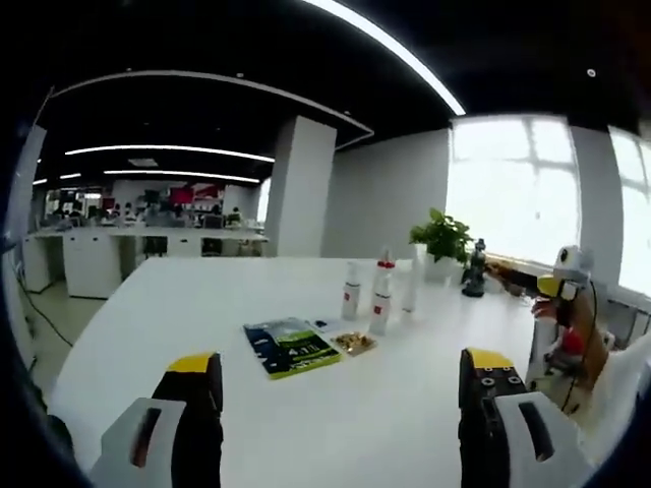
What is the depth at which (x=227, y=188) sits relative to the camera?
445.7cm

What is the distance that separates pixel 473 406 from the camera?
0.168 feet

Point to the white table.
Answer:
(153, 325)

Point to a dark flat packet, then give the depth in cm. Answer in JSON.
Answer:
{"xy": [291, 347], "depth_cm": 33.3}

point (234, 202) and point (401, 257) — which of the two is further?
point (234, 202)

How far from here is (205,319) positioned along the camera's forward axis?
367 millimetres

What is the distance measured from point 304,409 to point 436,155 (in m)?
2.930

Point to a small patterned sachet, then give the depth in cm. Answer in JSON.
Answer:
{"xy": [353, 341], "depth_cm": 38.1}

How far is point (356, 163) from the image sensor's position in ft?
11.592

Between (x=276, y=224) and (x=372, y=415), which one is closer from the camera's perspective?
(x=372, y=415)

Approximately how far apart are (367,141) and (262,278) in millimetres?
3380

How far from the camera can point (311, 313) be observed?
49.5 cm

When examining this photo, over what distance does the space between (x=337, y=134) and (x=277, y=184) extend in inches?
55.89

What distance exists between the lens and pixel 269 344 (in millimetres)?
330

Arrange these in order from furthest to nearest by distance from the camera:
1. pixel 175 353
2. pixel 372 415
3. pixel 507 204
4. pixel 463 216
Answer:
pixel 463 216 → pixel 507 204 → pixel 175 353 → pixel 372 415

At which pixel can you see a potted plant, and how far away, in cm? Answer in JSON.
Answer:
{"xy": [440, 243], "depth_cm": 99.2}

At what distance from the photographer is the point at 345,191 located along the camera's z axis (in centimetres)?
373.8

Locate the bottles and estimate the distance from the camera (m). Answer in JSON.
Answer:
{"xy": [381, 301], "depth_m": 0.412}

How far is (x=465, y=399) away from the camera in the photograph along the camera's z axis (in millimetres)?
63

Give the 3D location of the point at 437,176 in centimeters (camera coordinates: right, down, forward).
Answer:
(128.7, -100.3, 235.5)

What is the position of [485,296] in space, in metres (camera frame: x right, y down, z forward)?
(0.680, 0.180, 0.791)

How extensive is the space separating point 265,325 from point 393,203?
2.842 m
